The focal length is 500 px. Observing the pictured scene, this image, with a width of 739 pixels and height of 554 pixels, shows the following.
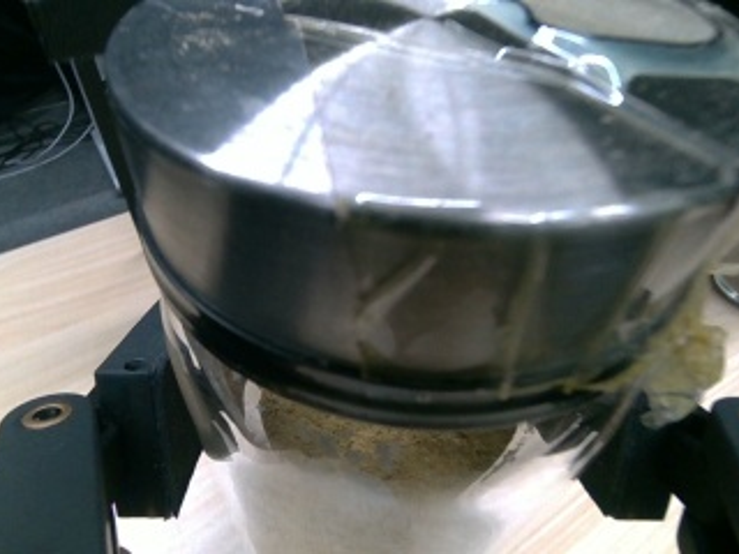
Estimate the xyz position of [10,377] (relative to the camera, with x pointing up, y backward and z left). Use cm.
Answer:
(-6.4, -29.7, 22.7)

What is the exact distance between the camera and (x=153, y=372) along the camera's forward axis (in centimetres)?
7.1

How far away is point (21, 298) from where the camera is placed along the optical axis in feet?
1.150

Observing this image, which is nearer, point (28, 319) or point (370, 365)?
point (370, 365)

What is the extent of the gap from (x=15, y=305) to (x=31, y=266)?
0.047 m

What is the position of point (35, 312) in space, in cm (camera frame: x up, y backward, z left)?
(-2.6, -34.0, 24.0)

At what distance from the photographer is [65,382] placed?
11.69 inches

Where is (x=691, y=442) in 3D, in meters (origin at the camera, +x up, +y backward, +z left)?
(-0.023, -0.073, -0.045)

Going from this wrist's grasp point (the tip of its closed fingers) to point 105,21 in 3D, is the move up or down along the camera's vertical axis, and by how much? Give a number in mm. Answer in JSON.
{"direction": "up", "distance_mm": 80}

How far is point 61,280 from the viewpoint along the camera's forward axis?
368 mm

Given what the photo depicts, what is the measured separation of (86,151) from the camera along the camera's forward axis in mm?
1859

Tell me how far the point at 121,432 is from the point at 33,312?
33.8cm

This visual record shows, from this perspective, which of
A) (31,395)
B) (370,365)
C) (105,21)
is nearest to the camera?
(370,365)

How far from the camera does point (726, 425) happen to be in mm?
67

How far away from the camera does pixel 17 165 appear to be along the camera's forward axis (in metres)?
1.783

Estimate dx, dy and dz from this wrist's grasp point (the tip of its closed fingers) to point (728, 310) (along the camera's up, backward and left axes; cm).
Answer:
(-1.5, -24.3, -24.1)

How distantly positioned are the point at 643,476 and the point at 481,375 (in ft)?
0.142

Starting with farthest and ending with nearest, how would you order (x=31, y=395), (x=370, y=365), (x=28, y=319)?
(x=28, y=319) > (x=31, y=395) > (x=370, y=365)

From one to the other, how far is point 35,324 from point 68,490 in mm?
345

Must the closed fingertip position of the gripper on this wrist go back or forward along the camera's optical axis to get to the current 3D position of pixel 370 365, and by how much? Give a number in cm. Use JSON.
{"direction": "back", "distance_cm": 6.2}

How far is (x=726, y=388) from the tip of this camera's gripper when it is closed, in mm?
292

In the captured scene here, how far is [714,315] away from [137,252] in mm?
424

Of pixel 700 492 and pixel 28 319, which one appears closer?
pixel 700 492

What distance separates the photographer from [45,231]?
1485 millimetres

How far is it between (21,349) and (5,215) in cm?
157.9

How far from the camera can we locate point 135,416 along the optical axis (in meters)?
0.071

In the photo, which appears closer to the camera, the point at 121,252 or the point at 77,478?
the point at 77,478
